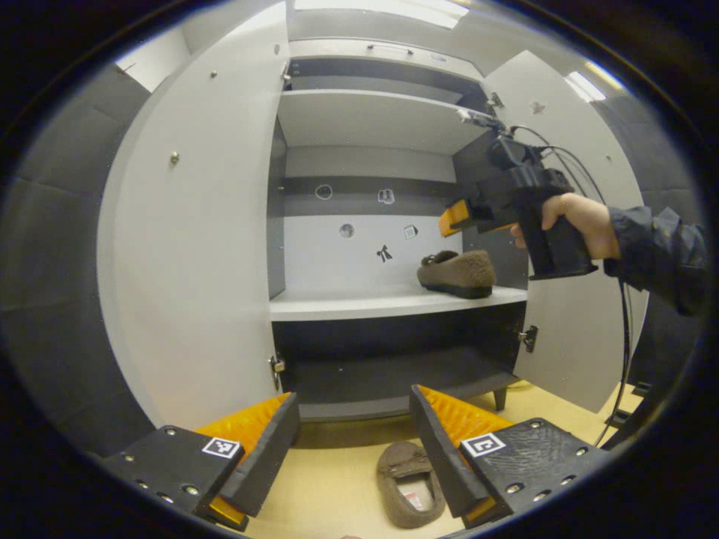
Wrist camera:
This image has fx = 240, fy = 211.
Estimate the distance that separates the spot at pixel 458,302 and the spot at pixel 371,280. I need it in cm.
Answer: 34.3
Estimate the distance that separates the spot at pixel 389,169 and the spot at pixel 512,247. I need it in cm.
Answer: 45.0
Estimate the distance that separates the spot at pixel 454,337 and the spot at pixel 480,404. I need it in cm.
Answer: 29.0
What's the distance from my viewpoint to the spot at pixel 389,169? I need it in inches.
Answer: 27.4
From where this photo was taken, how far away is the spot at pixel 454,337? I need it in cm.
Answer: 75.9
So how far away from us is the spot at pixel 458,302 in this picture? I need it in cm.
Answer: 43.4
